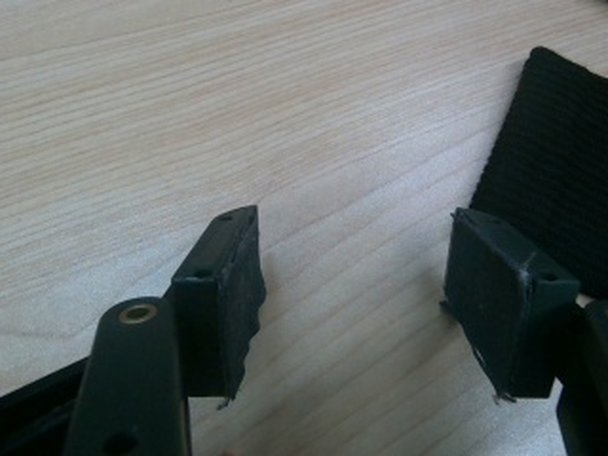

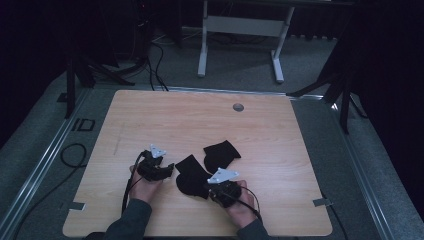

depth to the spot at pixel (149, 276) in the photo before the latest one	4.5 inches.
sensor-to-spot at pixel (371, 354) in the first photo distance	4.1 inches.
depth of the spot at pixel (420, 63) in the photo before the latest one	5.6 inches.
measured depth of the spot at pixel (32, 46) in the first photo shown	5.9 inches.
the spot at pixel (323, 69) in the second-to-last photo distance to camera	5.6 inches.
